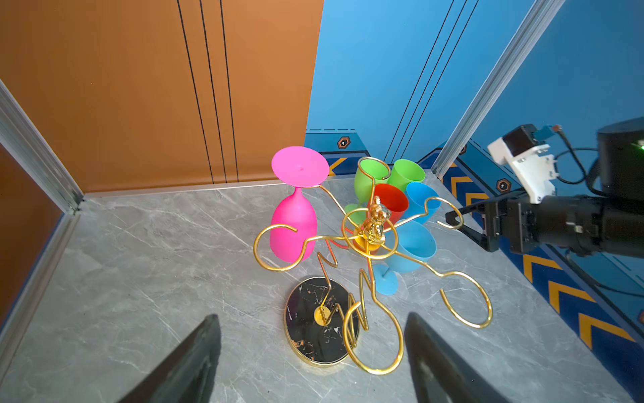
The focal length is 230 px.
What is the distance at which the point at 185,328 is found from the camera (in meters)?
0.422

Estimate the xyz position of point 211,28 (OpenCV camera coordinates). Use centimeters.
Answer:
(-20.3, -31.3, 44.8)

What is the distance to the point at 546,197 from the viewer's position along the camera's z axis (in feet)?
0.926

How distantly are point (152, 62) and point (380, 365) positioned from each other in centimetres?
72.1

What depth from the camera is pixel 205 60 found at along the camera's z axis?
48.2 centimetres

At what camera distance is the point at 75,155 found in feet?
1.764

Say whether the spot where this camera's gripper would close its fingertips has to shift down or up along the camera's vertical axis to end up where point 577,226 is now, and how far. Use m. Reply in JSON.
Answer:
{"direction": "up", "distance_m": 0.021}

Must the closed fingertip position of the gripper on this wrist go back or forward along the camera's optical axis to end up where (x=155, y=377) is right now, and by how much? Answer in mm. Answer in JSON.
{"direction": "back", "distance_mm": 30}

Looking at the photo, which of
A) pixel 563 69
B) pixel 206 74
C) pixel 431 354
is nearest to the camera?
pixel 431 354

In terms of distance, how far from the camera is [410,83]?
0.657 metres

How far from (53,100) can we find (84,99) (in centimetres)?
5.3

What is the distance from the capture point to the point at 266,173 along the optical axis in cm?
73.3

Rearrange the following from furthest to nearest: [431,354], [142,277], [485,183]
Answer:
[485,183] → [142,277] → [431,354]

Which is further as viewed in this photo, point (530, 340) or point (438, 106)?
point (438, 106)

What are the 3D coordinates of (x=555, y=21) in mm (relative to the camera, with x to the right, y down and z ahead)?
(624, -423, 581)

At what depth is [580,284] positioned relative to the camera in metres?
0.577

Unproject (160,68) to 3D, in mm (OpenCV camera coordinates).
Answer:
(-320, -251, 469)

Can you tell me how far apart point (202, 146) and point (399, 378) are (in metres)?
0.670

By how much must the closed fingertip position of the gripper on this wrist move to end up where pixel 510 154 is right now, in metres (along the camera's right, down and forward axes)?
(0.259, -0.104, 0.202)

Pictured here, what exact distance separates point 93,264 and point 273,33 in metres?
0.591

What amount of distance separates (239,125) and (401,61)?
46.1 centimetres

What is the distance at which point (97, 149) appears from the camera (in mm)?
543

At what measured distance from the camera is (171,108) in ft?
1.727

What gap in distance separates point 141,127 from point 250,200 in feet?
0.991

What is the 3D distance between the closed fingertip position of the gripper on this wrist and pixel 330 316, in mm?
402

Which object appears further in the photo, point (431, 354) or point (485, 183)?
point (485, 183)

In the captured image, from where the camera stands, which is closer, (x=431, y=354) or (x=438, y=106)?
(x=431, y=354)
